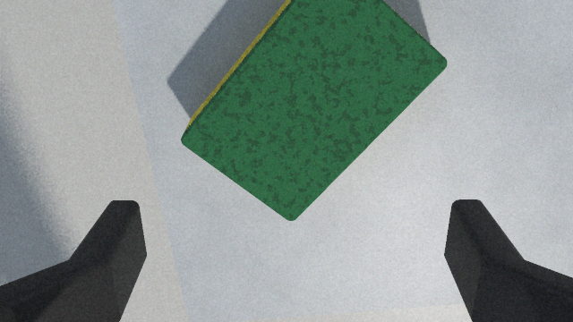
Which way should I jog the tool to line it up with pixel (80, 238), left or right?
Left
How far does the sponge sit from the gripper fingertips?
0.103 meters
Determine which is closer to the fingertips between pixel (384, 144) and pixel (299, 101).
Pixel (299, 101)
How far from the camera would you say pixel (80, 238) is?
0.311 meters
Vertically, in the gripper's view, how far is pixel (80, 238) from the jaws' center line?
Down 0.095 meters
